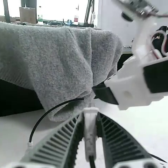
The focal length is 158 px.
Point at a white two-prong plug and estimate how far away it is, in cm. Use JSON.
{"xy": [89, 140], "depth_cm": 12.1}
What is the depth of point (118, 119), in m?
0.46
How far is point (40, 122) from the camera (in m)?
0.43
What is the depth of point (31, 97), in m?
0.48
